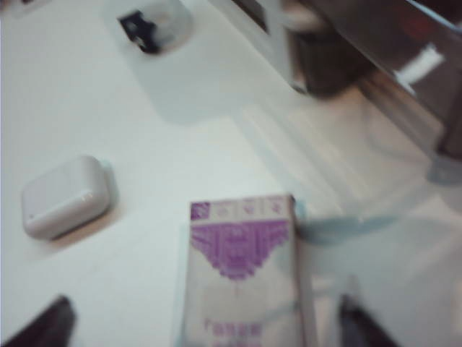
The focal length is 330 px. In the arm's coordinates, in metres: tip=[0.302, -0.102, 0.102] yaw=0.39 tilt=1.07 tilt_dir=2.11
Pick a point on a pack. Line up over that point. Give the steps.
Pack: at (245, 283)
Where the gripper would land: (244, 326)
Offset right in the image ≈ 0.001 m
Offset up in the image ≈ 0.017 m
Image right, in the arm's axes = (cos(yaw), sin(yaw)) = (cos(0.39), sin(0.39)) = (0.925, 0.380)
Image up, in the arm's axes = (-sin(yaw), cos(yaw)) = (-0.380, 0.925)
Move = offset right × image right + offset up × image up = 0.001 × (0.925, 0.380) + 0.017 × (-0.380, 0.925) = (-0.006, 0.016) m
New position = tip + move = (0.302, -0.102) + (-0.006, 0.016) = (0.296, -0.086) m
Distance to move = √((-0.006)² + 0.016²) = 0.017 m
Lined up already (within 0.02 m)? 0.017 < 0.02, so yes
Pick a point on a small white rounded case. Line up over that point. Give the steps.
Small white rounded case: at (67, 196)
Where the gripper would land: (244, 326)
Offset right in the image ≈ -0.111 m
Offset up in the image ≈ 0.074 m
Image right, in the arm's axes = (cos(yaw), sin(yaw)) = (cos(0.39), sin(0.39)) = (0.925, 0.380)
Image up, in the arm's axes = (-sin(yaw), cos(yaw)) = (-0.380, 0.925)
Move = offset right × image right + offset up × image up = -0.111 × (0.925, 0.380) + 0.074 × (-0.380, 0.925) = (-0.131, 0.026) m
New position = tip + move = (0.302, -0.102) + (-0.131, 0.026) = (0.171, -0.076) m
Distance to move = √((-0.131)² + 0.026²) = 0.134 m
Lined up already (within 0.02 m)? 0.134 ≥ 0.02, so no
